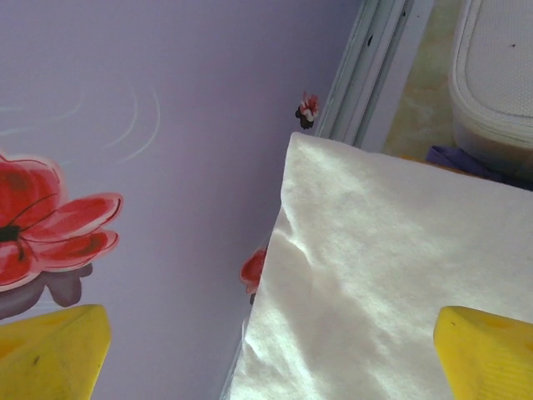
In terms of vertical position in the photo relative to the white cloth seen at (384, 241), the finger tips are further down.
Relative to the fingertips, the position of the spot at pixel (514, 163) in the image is higher.
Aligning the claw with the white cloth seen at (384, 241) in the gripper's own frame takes 6cm right and 4cm down.
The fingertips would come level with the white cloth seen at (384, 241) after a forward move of 8cm.
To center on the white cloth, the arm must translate right.
